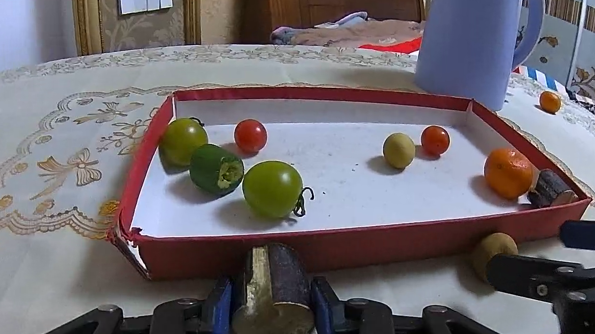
Question: When swapping the red cherry tomato at pixel <249, 133> and the yellowish round fruit at pixel <399, 147>, which object travels toward the left of the frame: the yellowish round fruit at pixel <399, 147> or the red cherry tomato at pixel <249, 133>?
Answer: the yellowish round fruit

Question: To tow the green tomato at pixel <185, 134> closer to the centre of the photo, which side of it should the rope be tied to, left or right?
Answer: right

Question: Suppose someone pokes the yellowish round fruit at pixel <399, 147> so it slides right in the picture; does it go away from the centre or toward the centre of the frame?
Answer: away from the centre

